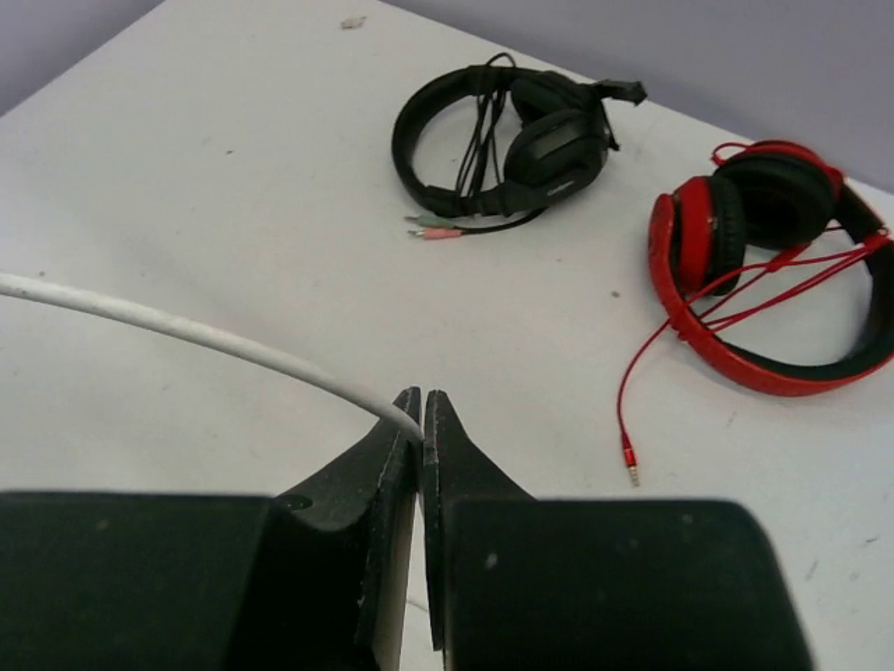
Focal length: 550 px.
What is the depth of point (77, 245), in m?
0.529
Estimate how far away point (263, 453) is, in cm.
41.2
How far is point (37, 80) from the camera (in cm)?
67.2
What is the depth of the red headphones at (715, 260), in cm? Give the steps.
Physical size ≈ 16.2 cm
Edges: (681, 186), (778, 395)
Size in the image = √((778 − 681)² + (395 − 186)²) = 230 px
Distance from the camera = focal length × physical size / size in the image = 550 × 16.2 / 230 = 38.7 cm
